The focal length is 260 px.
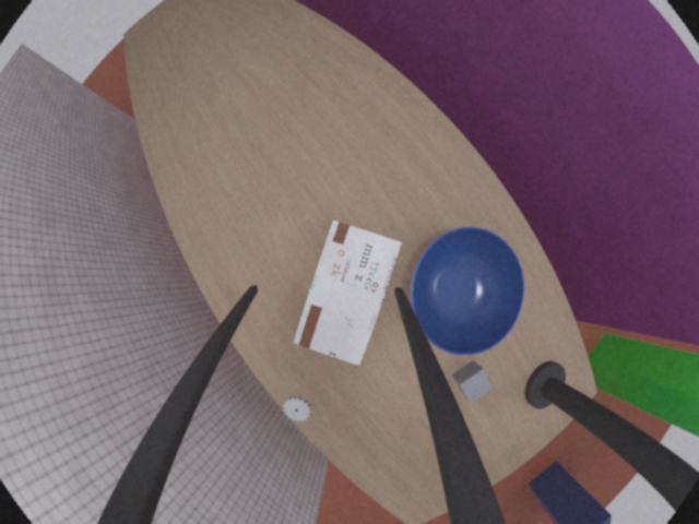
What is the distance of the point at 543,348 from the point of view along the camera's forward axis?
1.106 ft

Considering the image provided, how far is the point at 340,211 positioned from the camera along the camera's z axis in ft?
1.202

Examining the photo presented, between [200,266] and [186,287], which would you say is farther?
[186,287]

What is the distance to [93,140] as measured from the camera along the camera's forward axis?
54.9 centimetres

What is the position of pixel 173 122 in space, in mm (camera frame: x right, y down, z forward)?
(-376, -297, 397)

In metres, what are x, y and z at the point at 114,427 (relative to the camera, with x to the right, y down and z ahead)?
(-0.441, 0.310, 0.258)

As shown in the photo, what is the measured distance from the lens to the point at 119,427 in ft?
0.883

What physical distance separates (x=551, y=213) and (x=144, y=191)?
1.418m

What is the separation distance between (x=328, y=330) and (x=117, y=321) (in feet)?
1.771

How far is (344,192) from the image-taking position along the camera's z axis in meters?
0.367

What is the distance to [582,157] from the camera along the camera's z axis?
12.46 inches

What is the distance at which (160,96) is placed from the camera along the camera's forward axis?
1.332 ft

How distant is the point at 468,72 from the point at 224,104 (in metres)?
0.541

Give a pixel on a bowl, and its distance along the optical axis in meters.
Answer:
(468, 290), 0.347 meters

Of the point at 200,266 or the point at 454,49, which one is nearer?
the point at 200,266

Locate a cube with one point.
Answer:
(472,381)

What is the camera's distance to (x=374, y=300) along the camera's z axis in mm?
328

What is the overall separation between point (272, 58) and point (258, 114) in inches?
6.01

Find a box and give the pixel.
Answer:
[346,293]

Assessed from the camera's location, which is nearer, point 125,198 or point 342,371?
point 342,371

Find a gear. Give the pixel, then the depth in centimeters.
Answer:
(297, 408), 34.8 centimeters
